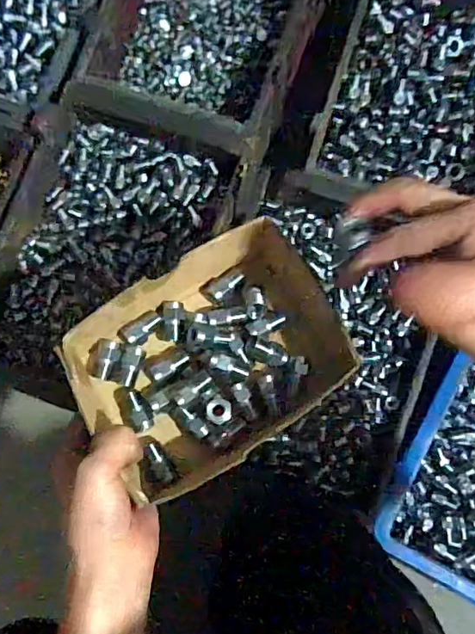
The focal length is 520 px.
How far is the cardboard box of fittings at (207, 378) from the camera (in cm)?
35.8
